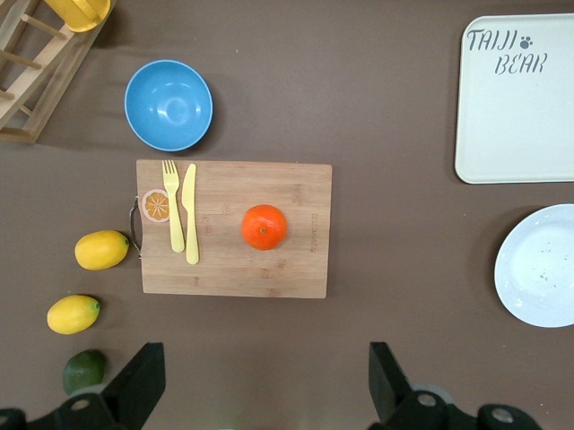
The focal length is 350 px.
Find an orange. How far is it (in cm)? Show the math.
Pixel: (264, 226)
Edges: (241, 227), (286, 227)
Size in pixels = 286 − 241 = 45 px
True size ≈ 7.1 cm
Depth = focal length × true size / size in pixels = 350 × 7.1 / 45 = 55.2 cm
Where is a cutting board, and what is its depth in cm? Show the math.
Pixel: (230, 269)
Edges: (142, 225), (328, 231)
Size in pixels = √((328 − 142)² + (231 − 225)²) = 186 px
True size ≈ 32.4 cm
Depth = focal length × true size / size in pixels = 350 × 32.4 / 186 = 61.0 cm
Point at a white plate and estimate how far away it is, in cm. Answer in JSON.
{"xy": [534, 260], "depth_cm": 62.1}
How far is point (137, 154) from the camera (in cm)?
59.2
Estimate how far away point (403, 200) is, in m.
0.606
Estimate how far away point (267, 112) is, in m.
0.580
